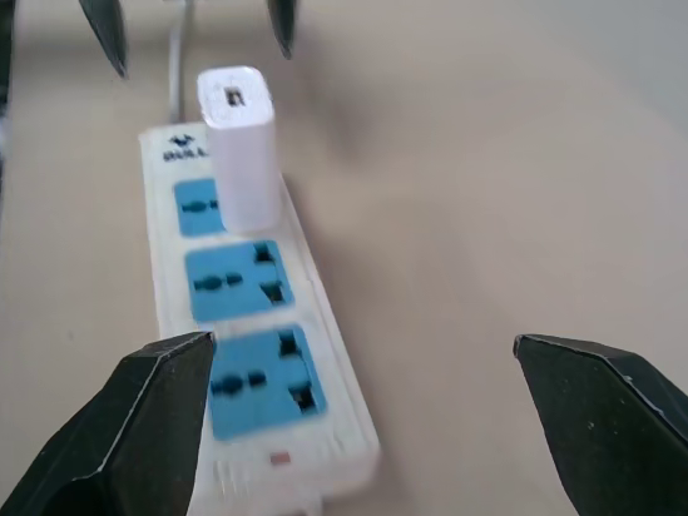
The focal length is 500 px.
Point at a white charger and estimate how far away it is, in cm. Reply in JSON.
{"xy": [237, 109], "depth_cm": 16.9}
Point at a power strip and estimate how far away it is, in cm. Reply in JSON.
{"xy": [290, 438], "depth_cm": 14.8}
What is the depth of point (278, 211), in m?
0.198
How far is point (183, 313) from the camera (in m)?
0.172
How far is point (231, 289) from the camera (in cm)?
17.9
